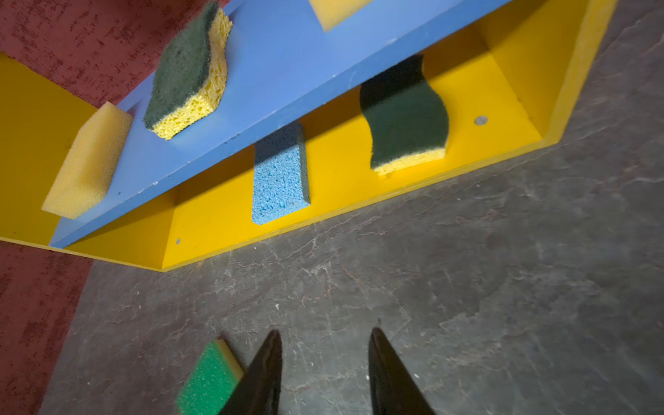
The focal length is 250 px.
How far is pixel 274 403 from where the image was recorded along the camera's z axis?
8.2 centimetres

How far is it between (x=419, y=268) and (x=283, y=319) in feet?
0.477

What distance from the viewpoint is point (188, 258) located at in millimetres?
353

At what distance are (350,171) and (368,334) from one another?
15.0cm

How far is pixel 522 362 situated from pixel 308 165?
24.9cm

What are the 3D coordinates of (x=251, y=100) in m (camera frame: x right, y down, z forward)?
(-0.055, -0.067, 0.164)

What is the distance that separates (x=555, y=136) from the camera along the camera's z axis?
7.65 inches

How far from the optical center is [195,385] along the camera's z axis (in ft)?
0.836

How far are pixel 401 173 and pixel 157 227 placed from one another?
0.383 m

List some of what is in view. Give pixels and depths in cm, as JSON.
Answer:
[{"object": "dark green wavy sponge", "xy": [404, 119], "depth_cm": 23.1}, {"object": "light blue sponge", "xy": [277, 181], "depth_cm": 29.9}]

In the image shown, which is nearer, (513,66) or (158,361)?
(513,66)

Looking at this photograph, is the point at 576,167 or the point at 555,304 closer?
the point at 555,304

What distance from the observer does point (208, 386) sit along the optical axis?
0.246 metres

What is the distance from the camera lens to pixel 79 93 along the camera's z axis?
52.0cm

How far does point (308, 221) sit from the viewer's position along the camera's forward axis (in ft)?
0.920

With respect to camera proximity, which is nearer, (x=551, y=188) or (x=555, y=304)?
(x=555, y=304)

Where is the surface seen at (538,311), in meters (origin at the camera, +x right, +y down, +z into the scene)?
(0.137, 0.064, 0.172)

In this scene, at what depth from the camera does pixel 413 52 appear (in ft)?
0.409
